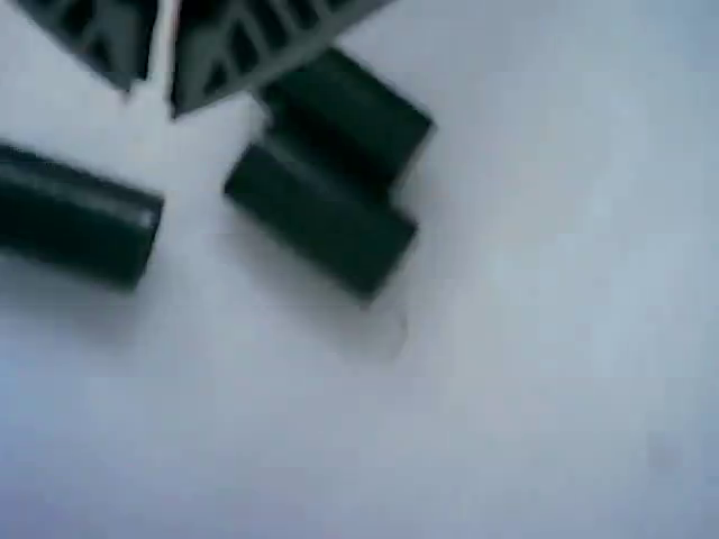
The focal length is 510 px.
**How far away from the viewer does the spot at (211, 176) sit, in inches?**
8.8

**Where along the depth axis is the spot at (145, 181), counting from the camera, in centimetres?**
22.3

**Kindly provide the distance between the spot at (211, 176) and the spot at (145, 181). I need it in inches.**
1.1

